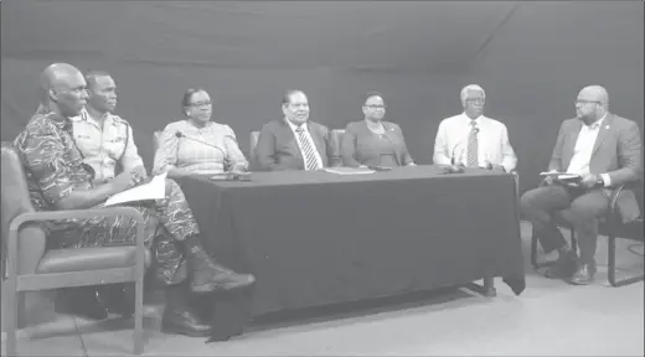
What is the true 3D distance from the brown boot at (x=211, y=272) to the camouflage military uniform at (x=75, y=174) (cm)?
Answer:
Straight line: 83.8 centimeters.
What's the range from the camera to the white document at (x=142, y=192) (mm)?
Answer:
It's about 3800 millimeters away.
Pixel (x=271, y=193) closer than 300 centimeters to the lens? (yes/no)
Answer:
no
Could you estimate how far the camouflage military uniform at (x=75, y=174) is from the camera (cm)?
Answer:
Depth: 419.9 centimeters.
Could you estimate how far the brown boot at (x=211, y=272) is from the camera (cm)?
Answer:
The brown boot at (x=211, y=272) sits about 446.9 centimeters away.
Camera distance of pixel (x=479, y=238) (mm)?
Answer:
About 5325 millimeters from the camera.
